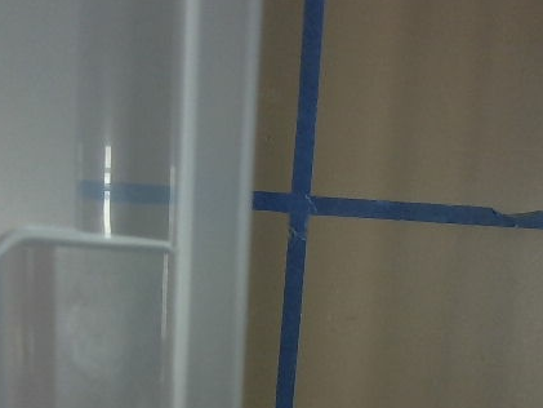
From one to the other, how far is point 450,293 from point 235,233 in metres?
0.122

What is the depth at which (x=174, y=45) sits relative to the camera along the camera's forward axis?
306 mm

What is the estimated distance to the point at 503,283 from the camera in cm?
32.3

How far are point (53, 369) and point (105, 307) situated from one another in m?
0.046

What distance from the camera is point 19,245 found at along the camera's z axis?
0.319 metres

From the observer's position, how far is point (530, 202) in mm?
317

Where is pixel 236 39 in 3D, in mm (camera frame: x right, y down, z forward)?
(-17, -82, 306)

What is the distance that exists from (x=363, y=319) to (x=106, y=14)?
0.671 feet

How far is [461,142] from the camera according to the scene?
313 mm

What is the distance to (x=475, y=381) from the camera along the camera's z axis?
1.083 feet

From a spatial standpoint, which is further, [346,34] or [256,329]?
[256,329]

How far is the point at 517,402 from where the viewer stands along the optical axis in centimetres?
33.2

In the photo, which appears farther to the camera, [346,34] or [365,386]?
[365,386]

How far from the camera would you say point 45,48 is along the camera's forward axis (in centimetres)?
30.6

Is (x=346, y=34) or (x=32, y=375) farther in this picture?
(x=32, y=375)

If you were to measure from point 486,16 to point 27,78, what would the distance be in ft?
0.760

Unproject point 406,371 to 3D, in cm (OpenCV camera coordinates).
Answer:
(7.6, 9.4, 32.9)

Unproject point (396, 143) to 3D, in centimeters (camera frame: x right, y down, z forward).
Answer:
(6.5, -3.1, 31.3)

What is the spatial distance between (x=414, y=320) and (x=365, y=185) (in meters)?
0.081

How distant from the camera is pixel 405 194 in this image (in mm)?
316

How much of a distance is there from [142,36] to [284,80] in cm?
7.3
